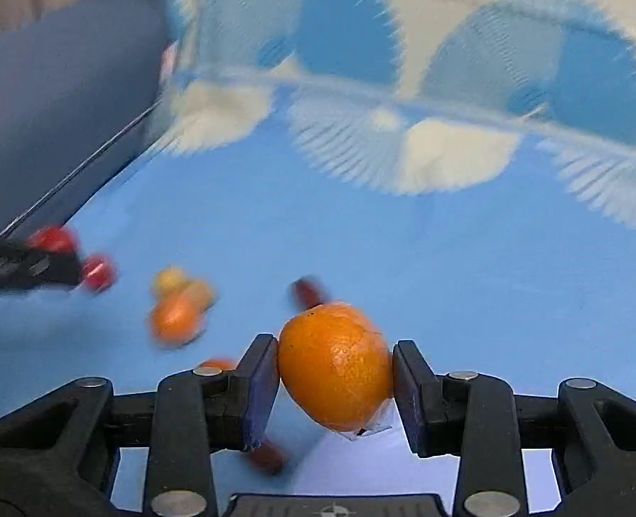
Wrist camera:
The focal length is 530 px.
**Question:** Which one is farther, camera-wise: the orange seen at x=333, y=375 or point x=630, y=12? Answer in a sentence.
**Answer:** My answer is point x=630, y=12.

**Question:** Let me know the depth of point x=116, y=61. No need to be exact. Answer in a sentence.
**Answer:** Point x=116, y=61 sits about 0.54m away.

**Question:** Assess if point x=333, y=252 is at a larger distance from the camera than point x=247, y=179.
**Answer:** no

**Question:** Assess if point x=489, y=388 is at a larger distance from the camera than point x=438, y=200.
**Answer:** no

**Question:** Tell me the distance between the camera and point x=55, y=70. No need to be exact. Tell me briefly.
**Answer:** 0.48m, roughly.

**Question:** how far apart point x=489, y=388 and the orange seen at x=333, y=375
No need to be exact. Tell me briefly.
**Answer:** ~0.05m

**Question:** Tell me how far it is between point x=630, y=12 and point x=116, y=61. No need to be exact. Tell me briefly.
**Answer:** 0.58m or so.

